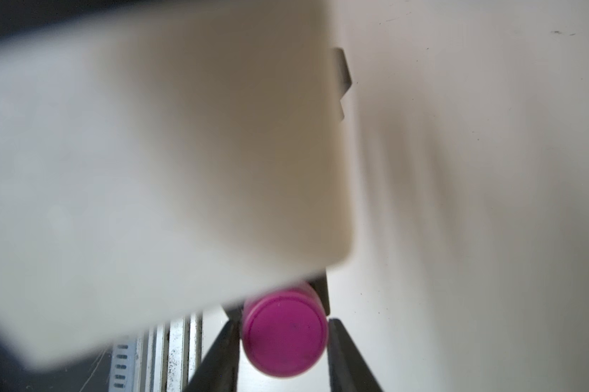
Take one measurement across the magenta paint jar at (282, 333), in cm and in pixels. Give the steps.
Physical size ≈ 3.3 cm
Edges: (243, 346), (326, 320)
Size in the image = √((326 - 243)² + (346 - 320)²) = 87 px
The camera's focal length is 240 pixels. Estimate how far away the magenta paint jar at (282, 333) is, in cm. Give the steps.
Distance from the camera = focal length · physical size / size in the image = 240 · 3.3 / 87 = 9.1 cm
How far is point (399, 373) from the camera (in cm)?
23.1
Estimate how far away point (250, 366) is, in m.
0.270
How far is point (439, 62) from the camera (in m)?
0.277
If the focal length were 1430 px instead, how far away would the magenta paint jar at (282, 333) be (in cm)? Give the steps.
Distance from the camera = focal length · physical size / size in the image = 1430 · 3.3 / 87 = 54.2 cm
